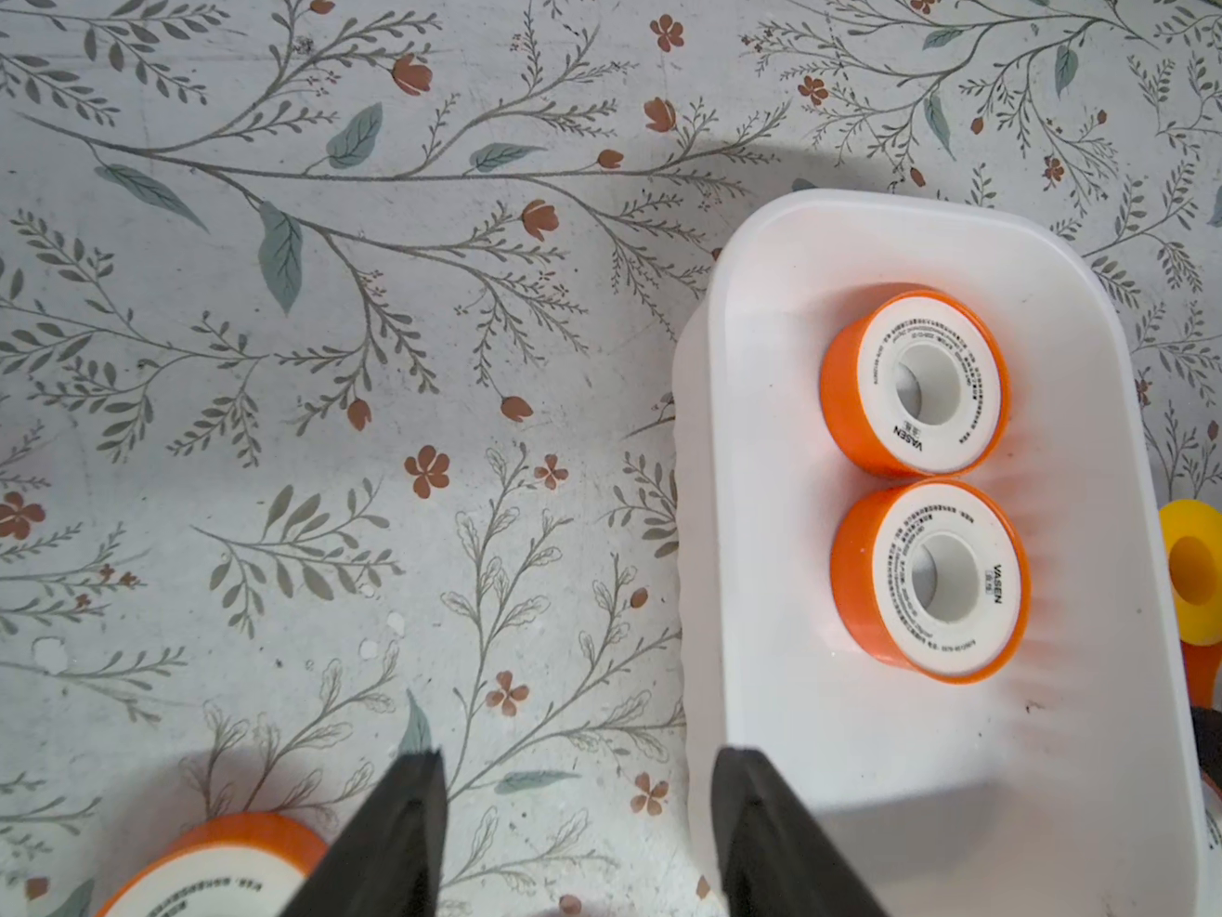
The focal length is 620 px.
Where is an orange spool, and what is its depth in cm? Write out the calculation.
Location: (914, 384)
Opposite edges: (835, 442), (996, 343)
Span in pixels = √((996 − 835)² + (442 − 343)²) = 189 px
Physical span ≈ 7.5 cm
Distance from the camera = focal length × physical span / span in pixels = 620 × 7.5 / 189 = 24.6 cm
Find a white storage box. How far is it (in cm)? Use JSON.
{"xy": [1007, 798], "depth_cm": 24.3}
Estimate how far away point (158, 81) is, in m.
0.23
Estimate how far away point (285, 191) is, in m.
0.23
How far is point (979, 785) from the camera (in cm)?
24.6
